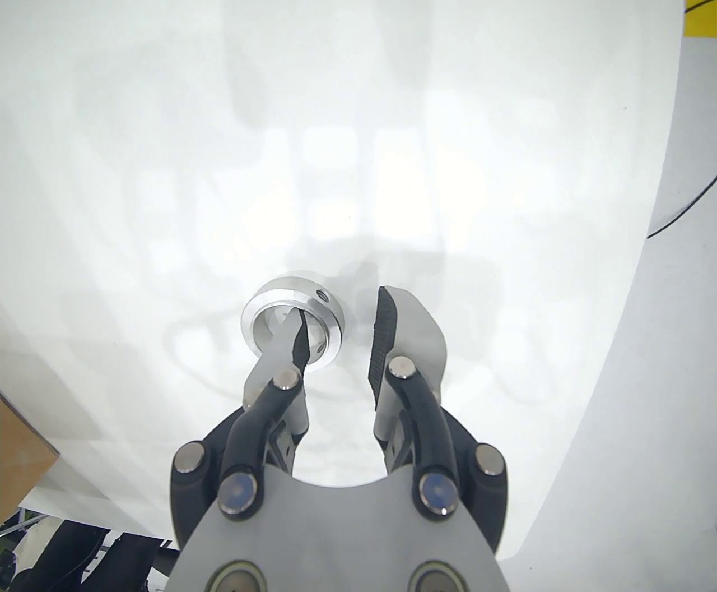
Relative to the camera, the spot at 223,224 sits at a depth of 116 mm.
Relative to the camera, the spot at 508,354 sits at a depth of 137 mm.
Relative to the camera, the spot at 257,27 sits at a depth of 81 mm.
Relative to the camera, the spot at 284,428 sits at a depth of 79 mm.
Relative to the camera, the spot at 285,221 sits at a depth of 113 mm.
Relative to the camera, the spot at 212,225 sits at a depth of 117 mm.
